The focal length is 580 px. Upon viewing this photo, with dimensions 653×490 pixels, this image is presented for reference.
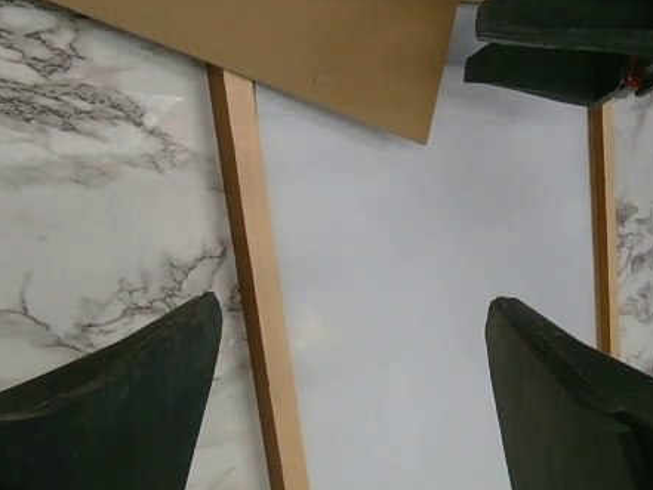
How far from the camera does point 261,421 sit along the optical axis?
333mm

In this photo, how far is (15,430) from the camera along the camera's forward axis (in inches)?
2.84

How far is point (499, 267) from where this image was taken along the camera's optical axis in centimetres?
43.0

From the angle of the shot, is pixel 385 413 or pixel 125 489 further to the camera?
pixel 385 413

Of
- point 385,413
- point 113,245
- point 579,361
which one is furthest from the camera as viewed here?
point 385,413

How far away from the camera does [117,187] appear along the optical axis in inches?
11.18

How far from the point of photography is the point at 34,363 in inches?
10.71

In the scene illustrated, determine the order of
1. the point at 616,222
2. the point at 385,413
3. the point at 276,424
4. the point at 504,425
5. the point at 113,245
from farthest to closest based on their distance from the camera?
1. the point at 616,222
2. the point at 385,413
3. the point at 276,424
4. the point at 113,245
5. the point at 504,425

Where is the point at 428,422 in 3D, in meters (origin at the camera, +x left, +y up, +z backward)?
(-0.072, -0.125, -0.405)

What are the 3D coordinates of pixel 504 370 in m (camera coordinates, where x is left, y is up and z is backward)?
(-0.041, -0.029, -0.130)

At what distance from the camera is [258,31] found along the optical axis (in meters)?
0.292

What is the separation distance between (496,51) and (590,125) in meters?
0.184

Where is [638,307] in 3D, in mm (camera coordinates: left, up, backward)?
(-308, -61, -543)

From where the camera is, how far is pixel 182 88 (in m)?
0.295

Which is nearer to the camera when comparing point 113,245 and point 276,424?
point 113,245

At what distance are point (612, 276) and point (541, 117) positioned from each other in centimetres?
15.6

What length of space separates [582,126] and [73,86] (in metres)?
0.384

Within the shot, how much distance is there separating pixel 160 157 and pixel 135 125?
0.019m

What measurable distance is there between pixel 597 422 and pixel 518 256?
0.383 meters

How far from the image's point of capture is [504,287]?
435 mm

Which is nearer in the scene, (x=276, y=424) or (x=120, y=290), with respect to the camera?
(x=120, y=290)

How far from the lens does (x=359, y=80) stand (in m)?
0.319

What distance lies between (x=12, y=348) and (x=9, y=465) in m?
0.225
